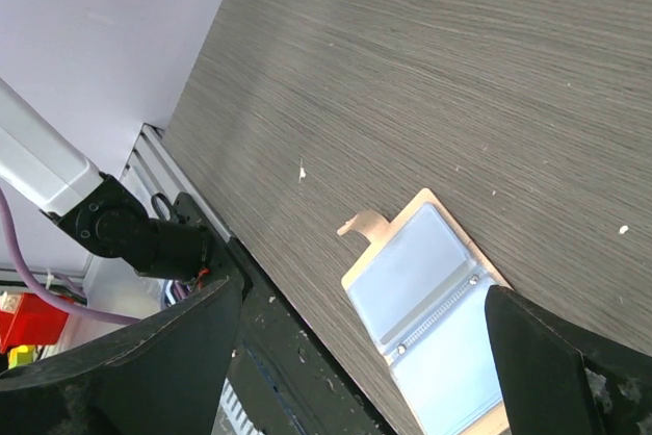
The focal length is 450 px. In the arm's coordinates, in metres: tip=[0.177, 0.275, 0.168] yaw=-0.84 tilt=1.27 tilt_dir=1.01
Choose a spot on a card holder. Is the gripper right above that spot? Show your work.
Card holder: pixel (418, 281)
Where the gripper would land: (534, 327)
Offset right in the image ≈ -0.073 m
Offset up in the image ≈ 0.035 m
Image right, in the arm's axes = (cos(yaw), sin(yaw)) = (cos(-0.84), sin(-0.84)) = (0.667, -0.745)
Image up, in the arm's axes = (-sin(yaw), cos(yaw)) = (0.745, 0.667)
Move = offset right × image right + offset up × image up = -0.073 × (0.667, -0.745) + 0.035 × (0.745, 0.667) = (-0.023, 0.078) m
New position = tip + move = (0.177, 0.275) + (-0.023, 0.078) = (0.154, 0.353) m
Distance to move = √((-0.023)² + 0.078²) = 0.081 m
Lined up (within 0.02 m)? 0.081 ≥ 0.02, so no
